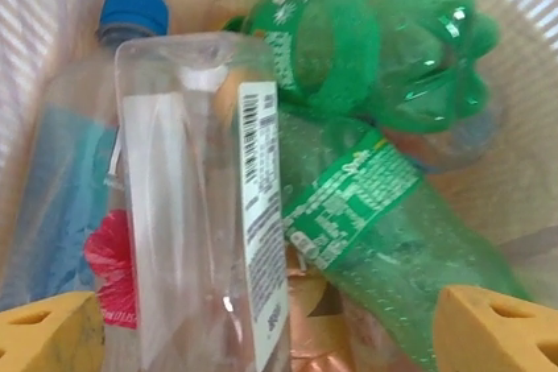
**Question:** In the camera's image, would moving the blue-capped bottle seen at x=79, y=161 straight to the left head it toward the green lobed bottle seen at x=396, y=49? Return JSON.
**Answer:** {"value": "no"}

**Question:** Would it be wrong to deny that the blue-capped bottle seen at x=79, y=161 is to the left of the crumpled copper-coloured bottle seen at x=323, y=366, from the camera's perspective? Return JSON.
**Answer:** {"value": "yes"}

